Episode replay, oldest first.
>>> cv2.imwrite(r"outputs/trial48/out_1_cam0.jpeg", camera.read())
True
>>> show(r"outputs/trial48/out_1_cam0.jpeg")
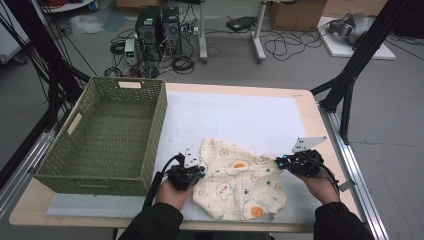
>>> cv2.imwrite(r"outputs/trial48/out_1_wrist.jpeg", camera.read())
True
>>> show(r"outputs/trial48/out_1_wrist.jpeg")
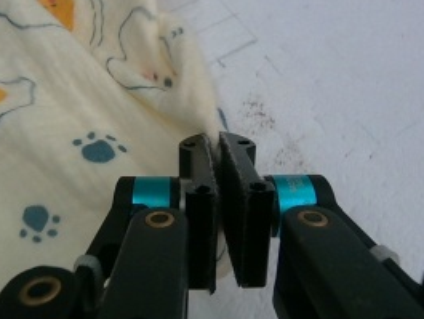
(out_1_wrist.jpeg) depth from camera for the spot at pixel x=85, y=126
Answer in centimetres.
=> around 14.2 cm
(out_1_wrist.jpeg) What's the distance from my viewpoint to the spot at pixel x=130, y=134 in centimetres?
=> around 14.1 cm
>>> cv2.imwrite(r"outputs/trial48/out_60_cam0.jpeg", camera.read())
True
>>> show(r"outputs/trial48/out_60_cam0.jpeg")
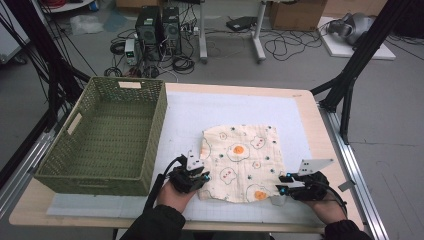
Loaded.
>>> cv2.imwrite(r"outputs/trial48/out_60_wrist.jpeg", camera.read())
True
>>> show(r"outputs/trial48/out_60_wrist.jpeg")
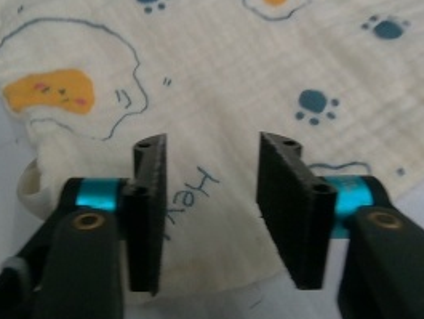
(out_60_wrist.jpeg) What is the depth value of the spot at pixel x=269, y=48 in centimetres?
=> around 15.3 cm
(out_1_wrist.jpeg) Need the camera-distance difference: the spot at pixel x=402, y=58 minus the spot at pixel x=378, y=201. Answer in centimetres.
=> around 3.2 cm
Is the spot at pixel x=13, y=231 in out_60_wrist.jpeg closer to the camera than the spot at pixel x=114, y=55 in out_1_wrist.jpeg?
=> yep
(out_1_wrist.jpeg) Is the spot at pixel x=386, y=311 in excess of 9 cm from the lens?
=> nope
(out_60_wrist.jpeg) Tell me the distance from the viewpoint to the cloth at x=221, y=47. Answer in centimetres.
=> around 15.3 cm
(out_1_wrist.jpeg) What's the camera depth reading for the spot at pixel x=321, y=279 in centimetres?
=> around 5.8 cm
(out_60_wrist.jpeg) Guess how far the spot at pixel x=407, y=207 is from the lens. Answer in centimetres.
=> around 12.5 cm
